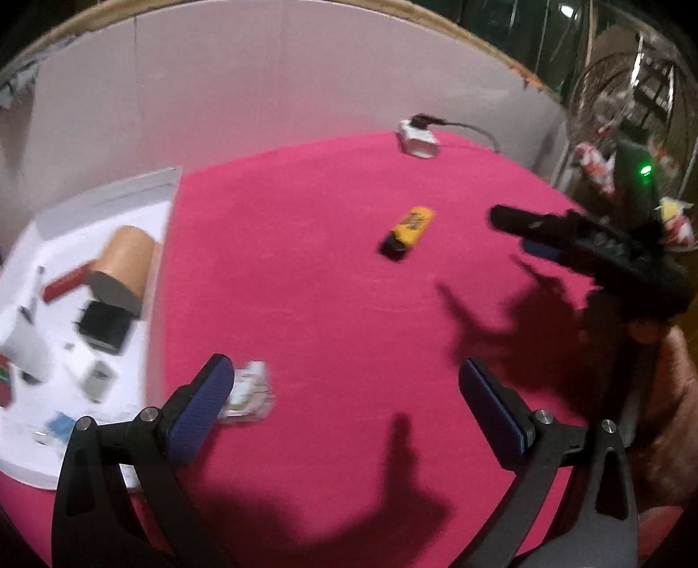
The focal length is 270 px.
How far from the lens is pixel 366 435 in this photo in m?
0.134

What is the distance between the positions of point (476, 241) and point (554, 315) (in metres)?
0.112

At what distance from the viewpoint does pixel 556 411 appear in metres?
0.143

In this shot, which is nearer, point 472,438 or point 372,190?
point 472,438

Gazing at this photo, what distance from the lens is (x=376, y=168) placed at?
1.127 feet

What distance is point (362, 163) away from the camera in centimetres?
35.0

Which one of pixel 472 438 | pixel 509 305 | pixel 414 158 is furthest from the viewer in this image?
pixel 414 158

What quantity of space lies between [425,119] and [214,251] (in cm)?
41.7

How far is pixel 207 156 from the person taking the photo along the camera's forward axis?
308 mm

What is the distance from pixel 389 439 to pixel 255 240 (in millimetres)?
188

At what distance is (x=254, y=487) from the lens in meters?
0.107

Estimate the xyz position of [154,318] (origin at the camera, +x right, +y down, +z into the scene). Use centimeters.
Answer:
(-11.8, 2.1, 13.4)

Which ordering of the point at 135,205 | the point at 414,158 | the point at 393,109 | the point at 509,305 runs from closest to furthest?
the point at 509,305 < the point at 135,205 < the point at 414,158 < the point at 393,109

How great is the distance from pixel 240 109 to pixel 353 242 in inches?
10.08

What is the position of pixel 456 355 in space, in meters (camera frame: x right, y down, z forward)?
(0.074, 0.049, 0.173)

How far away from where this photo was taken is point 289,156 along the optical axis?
1.147 feet

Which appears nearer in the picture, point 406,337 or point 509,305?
point 406,337

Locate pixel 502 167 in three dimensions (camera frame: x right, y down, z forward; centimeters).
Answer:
(30.1, -22.7, 43.6)

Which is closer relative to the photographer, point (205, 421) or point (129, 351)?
point (205, 421)

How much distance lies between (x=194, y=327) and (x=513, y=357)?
0.233 meters

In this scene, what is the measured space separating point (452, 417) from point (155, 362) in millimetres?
178

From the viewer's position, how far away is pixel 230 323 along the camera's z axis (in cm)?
17.1

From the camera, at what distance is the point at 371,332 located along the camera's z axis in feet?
0.589
